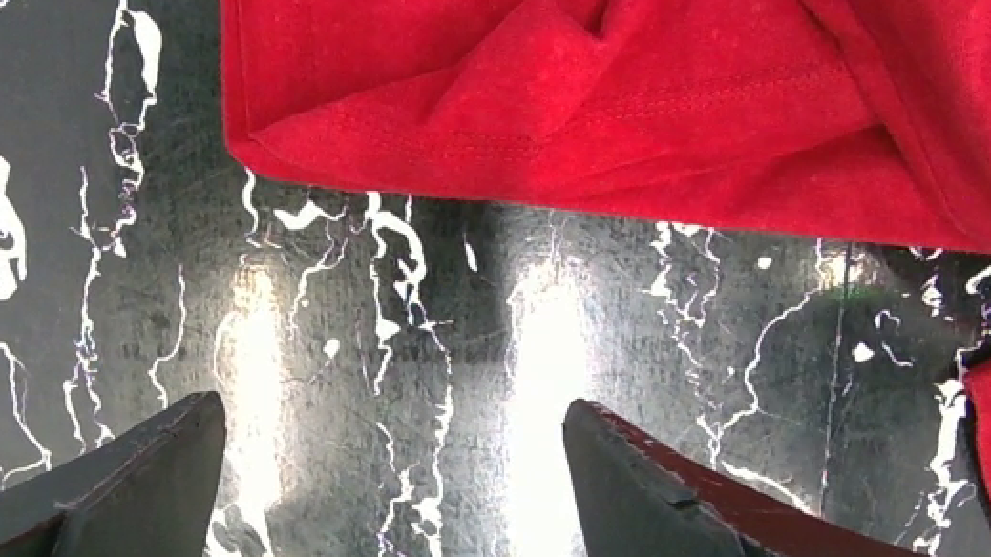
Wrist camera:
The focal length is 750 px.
Along the camera's viewing axis, the red cloth @ (716, 42) is 220 mm out.
Centering the tool tip on the red cloth @ (716, 42) calls for a sideways translation of 94 mm right.
